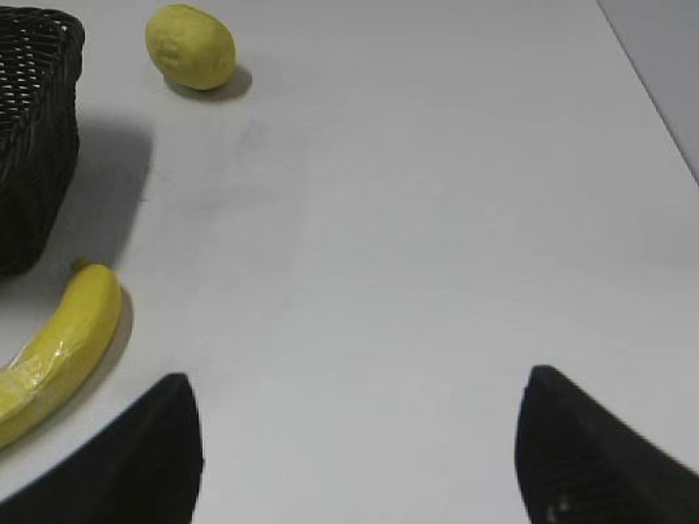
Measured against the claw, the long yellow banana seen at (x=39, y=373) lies left.
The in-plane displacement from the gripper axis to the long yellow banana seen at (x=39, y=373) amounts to 17.2 centimeters to the left and 11.3 centimeters down.
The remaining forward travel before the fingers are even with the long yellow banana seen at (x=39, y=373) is 20.6 centimeters.
